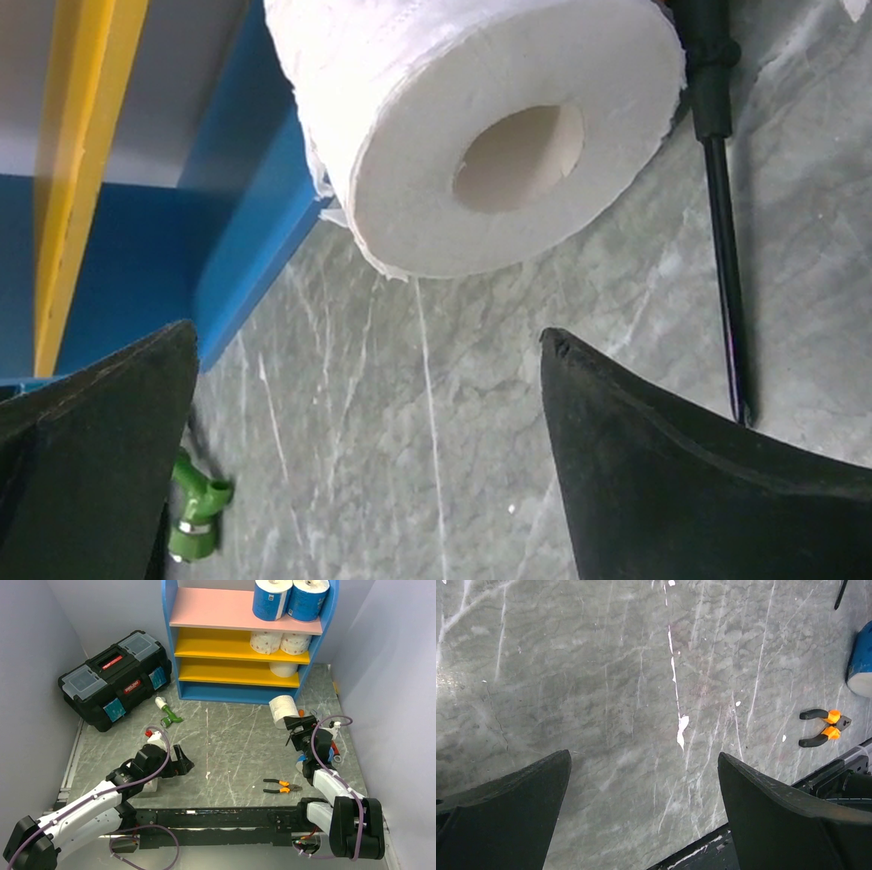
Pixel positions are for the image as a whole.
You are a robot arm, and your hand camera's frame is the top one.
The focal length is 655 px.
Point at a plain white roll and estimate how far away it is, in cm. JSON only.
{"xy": [477, 95], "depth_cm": 16.2}
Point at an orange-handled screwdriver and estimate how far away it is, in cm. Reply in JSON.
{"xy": [711, 80], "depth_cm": 17.9}
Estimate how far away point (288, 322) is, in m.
0.451
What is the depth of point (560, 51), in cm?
16.0
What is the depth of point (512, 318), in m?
0.261
